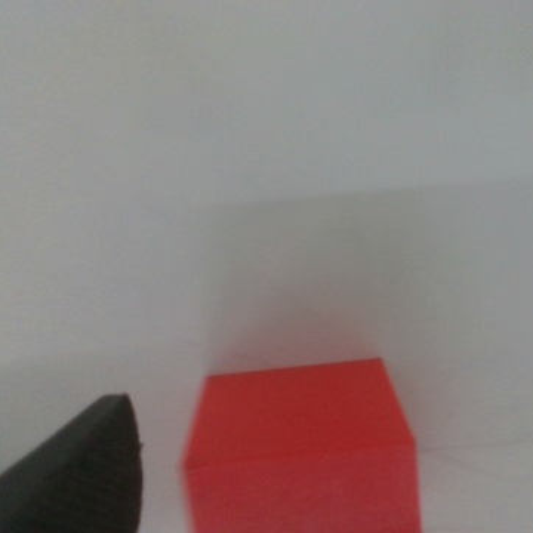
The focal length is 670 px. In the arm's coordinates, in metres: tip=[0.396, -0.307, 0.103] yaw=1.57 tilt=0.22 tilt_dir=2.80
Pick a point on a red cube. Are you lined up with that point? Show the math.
Red cube: at (298, 465)
Going straight down, the gripper lands at: (330, 327)
Gap right in the picture ≈ -0.011 m
Gap up in the picture ≈ -0.017 m
Picture right, in the arm's axes = (cos(yaw), sin(yaw)) = (cos(1.57), sin(1.57)) = (0.001, 1.000)
Picture up, in the arm's axes = (-sin(yaw), cos(yaw)) = (-1.000, 0.001)
Move = gap right · picture right + gap up · picture up = -0.011 · (0.001, 1.000) + (-0.017) · (-1.000, 0.001) = (0.017, -0.011) m
Target = tip + move = (0.396, -0.307) + (0.017, -0.011) = (0.413, -0.318) m
Distance to move = √(0.017² + (-0.011)²) = 0.02025 m
Lined up (within 0.02 m)? 0.02025 ≥ 0.02, so no
